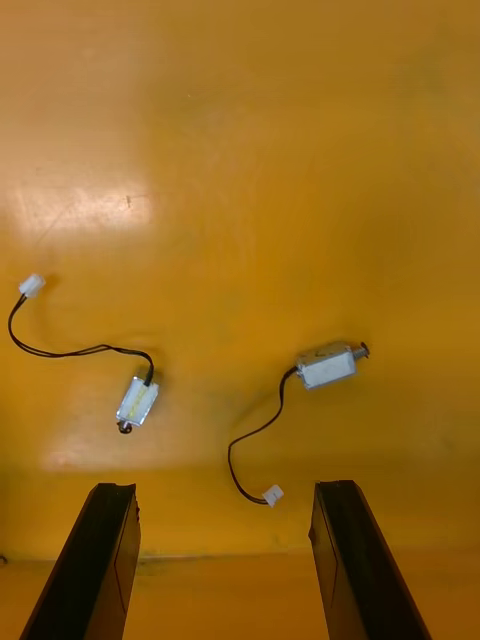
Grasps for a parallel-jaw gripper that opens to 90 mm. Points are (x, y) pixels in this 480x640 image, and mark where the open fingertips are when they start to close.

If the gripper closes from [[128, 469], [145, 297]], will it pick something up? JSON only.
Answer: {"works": true}

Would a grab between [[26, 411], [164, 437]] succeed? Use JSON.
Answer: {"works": false, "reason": "slips"}

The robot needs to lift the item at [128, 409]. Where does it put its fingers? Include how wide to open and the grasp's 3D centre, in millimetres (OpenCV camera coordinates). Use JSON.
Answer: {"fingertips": [[95, 387], [186, 394]], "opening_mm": 37, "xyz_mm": [-37, 33, 160]}

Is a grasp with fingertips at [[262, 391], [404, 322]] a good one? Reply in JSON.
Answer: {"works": true}

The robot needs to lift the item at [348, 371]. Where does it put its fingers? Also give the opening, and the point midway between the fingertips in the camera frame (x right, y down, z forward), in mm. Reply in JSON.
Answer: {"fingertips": [[319, 320], [343, 395]], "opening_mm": 34, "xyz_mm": [40, 19, 155]}

